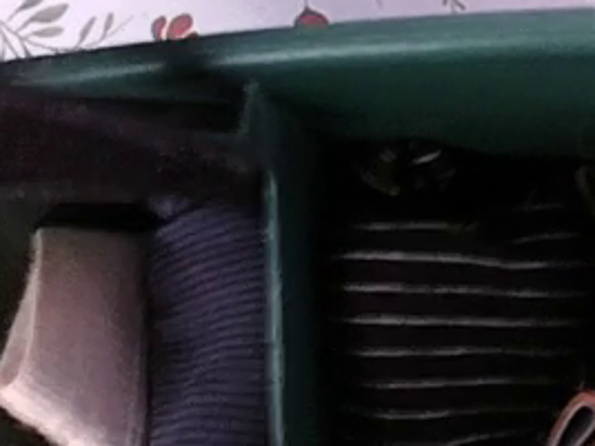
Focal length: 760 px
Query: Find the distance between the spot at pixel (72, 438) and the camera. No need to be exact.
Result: Roughly 12cm from the viewpoint.
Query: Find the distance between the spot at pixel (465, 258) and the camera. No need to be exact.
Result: Roughly 12cm from the viewpoint.
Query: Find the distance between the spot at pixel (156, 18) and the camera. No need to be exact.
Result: Roughly 20cm from the viewpoint.
